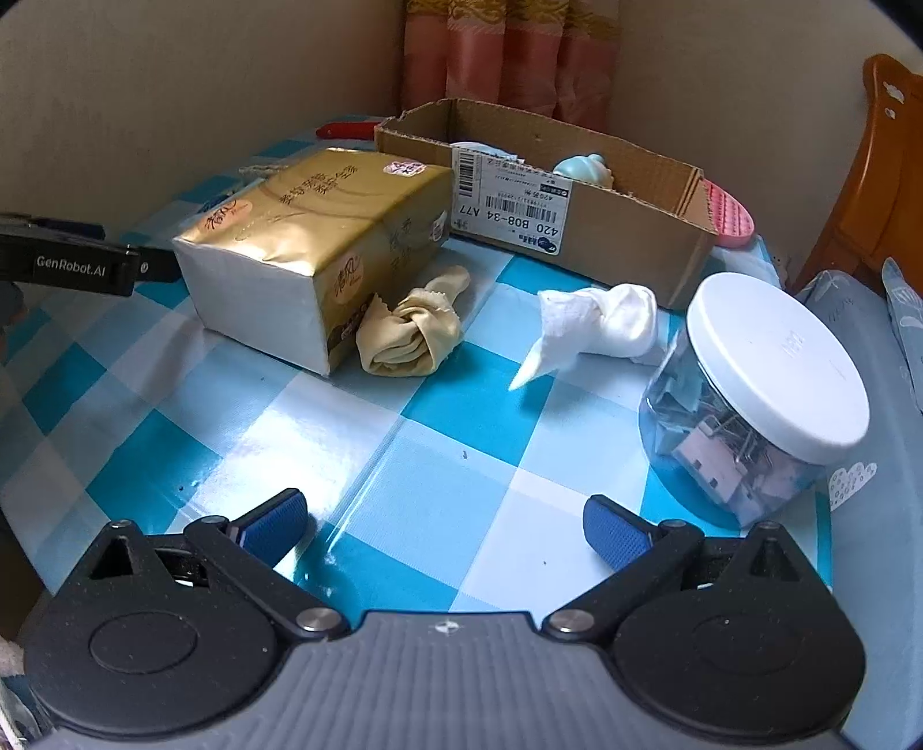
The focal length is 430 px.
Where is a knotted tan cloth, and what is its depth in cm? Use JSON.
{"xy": [413, 329], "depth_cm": 18.4}
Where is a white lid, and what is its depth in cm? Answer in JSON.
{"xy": [768, 381], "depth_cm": 11.9}
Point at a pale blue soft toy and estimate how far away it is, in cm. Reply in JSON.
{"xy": [583, 168], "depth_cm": 28.4}
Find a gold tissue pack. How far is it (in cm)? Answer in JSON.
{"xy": [312, 243], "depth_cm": 16.3}
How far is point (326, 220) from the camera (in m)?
0.174
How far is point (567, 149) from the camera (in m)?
0.311
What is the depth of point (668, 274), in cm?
23.1
